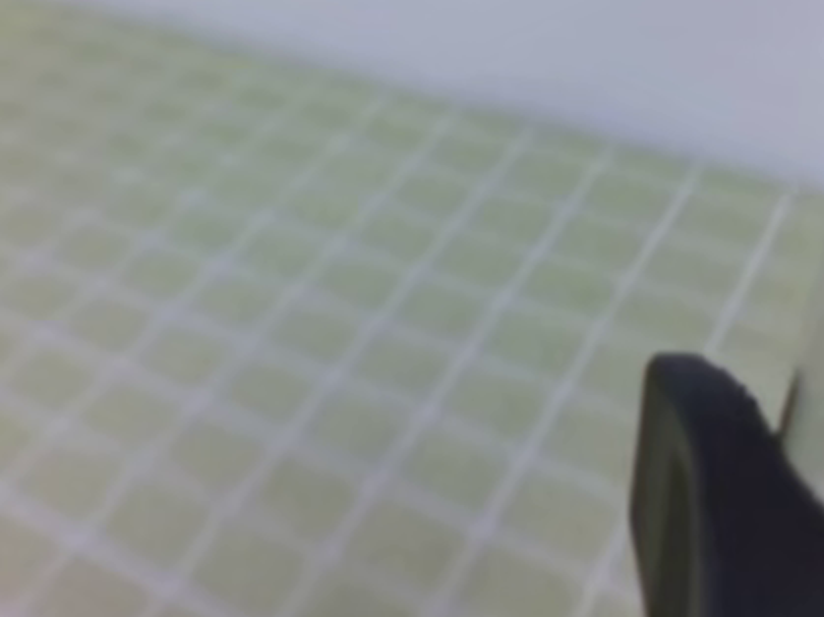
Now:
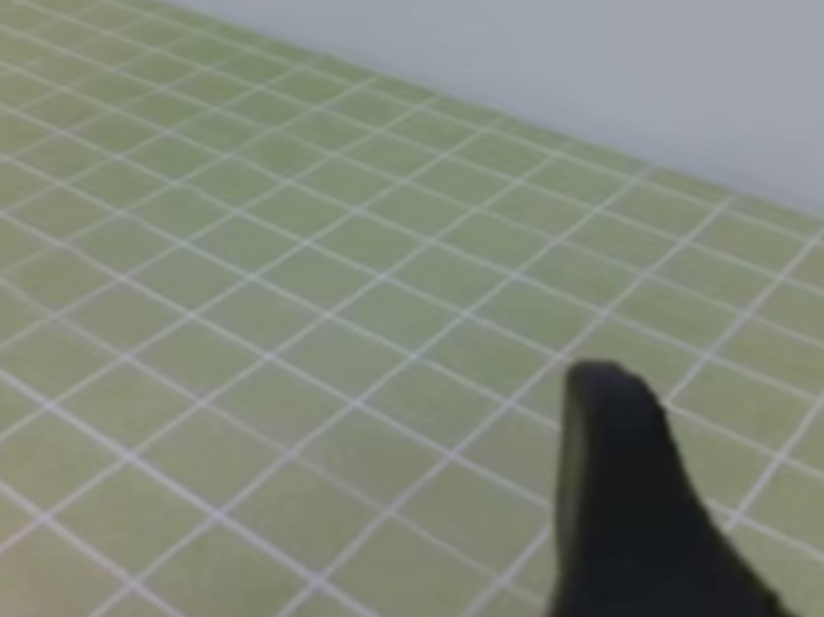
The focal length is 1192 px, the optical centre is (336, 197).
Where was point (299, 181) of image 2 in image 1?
[133, 177]
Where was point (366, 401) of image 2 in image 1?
[209, 398]
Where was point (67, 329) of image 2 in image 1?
out of view
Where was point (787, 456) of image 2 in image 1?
[568, 390]
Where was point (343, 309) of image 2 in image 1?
[180, 309]
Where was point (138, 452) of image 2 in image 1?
[4, 488]
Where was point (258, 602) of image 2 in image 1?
[120, 613]
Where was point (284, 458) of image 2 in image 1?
[135, 470]
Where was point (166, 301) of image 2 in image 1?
[17, 328]
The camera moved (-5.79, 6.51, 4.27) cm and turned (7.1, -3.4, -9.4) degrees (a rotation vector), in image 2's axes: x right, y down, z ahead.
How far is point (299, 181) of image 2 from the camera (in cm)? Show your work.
Same point in image 1: (133, 177)
Lens distortion: small
With the camera's turn undone = (133, 177) rotated by (-7.1, 3.4, 9.4) degrees = (198, 297)
Parallax in y = 297 - 181 = 116 px
Pixels from centre = 297 - 197 = 100 px
Depth = (focal length · move down - pixels from centre · move ahead) / parallax = (1192 · 6.51 - 100 · 4.27) / 116 = (7759.92 - 427) / 116 = 7332.92 / 116 = 63.2 cm
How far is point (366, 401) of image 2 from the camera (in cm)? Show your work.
Same point in image 1: (209, 398)
Lens distortion: small
With the camera's turn undone = (209, 398) rotated by (-7.1, 3.4, 9.4) degrees = (233, 533)
Parallax in x = 233 - 366 = -133 px
Pixels from centre = 233 - 336 = -103 px
Depth = (focal length · move right - pixels from centre · move ahead) / parallax = (1192 · (-5.79) - (-103) · 4.27) / (-133) = (-6901.68 - (-439.81)) / (-133) = -6461.87 / (-133) = 48.6 cm
